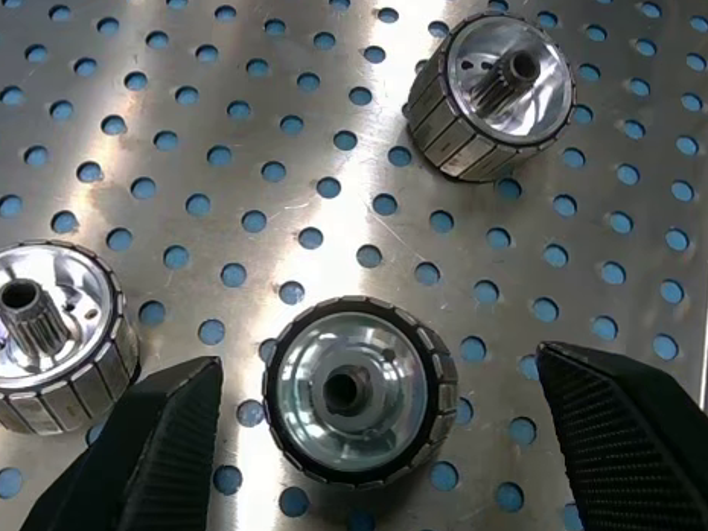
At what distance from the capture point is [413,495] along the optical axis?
128mm

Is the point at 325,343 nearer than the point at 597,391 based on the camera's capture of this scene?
No

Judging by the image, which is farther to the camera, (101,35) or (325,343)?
(101,35)

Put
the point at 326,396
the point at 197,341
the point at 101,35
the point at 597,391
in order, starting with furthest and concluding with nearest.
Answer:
the point at 101,35
the point at 197,341
the point at 326,396
the point at 597,391

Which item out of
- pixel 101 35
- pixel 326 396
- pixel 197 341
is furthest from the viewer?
pixel 101 35

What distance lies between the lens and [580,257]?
0.517 ft

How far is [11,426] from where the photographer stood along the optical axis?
0.115 metres

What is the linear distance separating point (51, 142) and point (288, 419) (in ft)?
0.337

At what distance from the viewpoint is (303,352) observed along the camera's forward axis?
4.42 inches

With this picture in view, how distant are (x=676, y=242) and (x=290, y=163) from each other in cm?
10.5

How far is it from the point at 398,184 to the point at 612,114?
68 millimetres

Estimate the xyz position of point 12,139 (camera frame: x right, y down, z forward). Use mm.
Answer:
(-90, -34, 155)

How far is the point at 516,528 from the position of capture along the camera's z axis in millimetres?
127

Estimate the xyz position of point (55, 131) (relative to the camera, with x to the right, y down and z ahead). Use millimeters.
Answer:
(-80, -36, 157)

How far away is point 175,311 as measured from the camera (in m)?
0.141

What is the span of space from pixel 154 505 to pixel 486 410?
87 mm

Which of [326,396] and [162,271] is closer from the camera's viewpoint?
[326,396]

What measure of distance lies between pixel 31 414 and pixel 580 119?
0.158 metres

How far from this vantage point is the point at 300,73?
17.2 centimetres

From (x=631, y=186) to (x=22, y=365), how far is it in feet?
0.508

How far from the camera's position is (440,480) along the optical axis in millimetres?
131

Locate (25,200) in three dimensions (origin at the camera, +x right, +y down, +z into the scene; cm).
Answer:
(-8.3, -1.7, 14.8)

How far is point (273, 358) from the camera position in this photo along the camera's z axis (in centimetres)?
11.4
